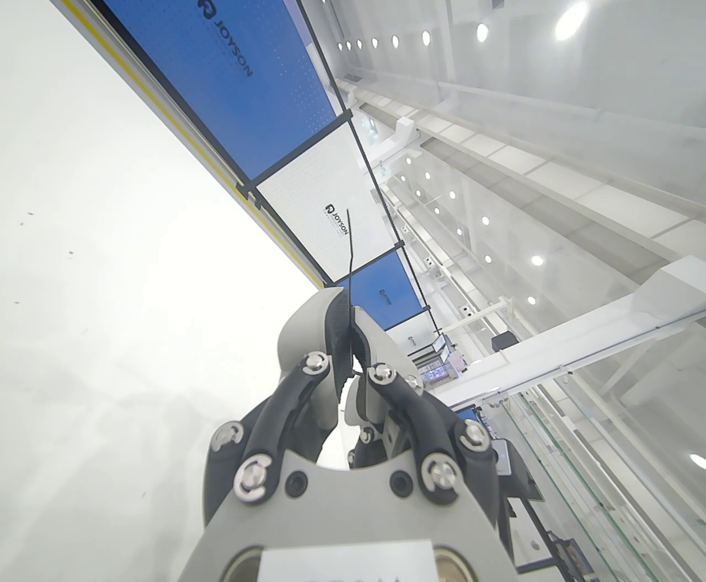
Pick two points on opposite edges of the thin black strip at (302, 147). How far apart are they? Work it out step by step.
True size ≈ 101.9 cm
Edges: (244, 191), (351, 112)
Apparent size = √((351 - 244)² + (191 - 112)²) = 133 px
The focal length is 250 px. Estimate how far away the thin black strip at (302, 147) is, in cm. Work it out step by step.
Depth = focal length · true size / apparent size = 250 · 101.9 / 133 = 191.5 cm
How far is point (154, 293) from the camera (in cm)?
20.5
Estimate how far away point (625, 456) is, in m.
3.972
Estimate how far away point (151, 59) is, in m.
1.441
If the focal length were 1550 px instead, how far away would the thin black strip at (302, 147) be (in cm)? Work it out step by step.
Depth = focal length · true size / apparent size = 1550 · 101.9 / 133 = 1187.6 cm
